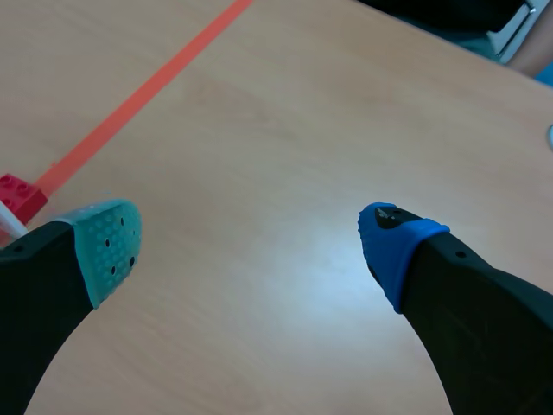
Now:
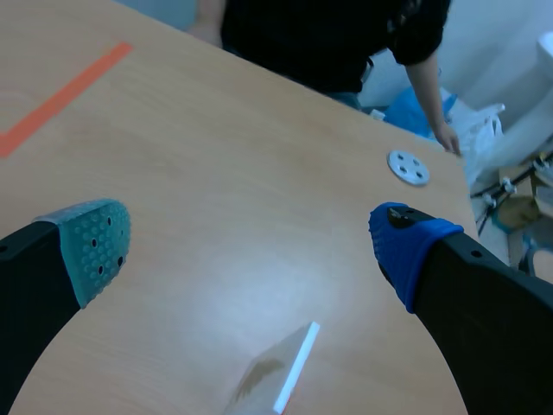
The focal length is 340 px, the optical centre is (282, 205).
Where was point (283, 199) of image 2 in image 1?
[408, 175]
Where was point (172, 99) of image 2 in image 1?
[290, 56]
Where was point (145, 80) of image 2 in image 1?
[264, 35]
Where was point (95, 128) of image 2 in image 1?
[213, 87]
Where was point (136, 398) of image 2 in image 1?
[236, 372]
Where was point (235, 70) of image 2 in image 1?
[361, 20]
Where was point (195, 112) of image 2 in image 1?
[314, 70]
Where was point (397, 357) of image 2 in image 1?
hidden
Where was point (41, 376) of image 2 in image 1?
[154, 332]
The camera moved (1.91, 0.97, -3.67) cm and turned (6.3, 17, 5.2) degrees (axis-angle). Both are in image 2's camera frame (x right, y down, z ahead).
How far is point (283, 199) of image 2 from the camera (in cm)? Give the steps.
Same point in image 1: (408, 175)
Lens distortion: small
With the camera's turn undone = (408, 175) rotated by (-6.3, -17, -5.2) degrees = (300, 207)
Disparity in x = 300 - 283 = 17 px
Pixels from centre = 300 - 282 = 18 px
Depth = (focal length * move right - pixels from centre * move ahead) / disparity = (340 * 1.91 - 18 * (-3.67)) / 17 = (649.4 - (-66.06)) / 17 = 715.46 / 17 = 42.1 cm
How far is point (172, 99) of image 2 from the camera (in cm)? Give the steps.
Same point in image 1: (290, 56)
Lens distortion: small
With the camera's turn undone = (290, 56) rotated by (-6.3, -17, -5.2) degrees = (176, 98)
Disparity in x = 176 - 172 = 4 px, too small to triangulate
Depth by eye ~ 45.2 cm
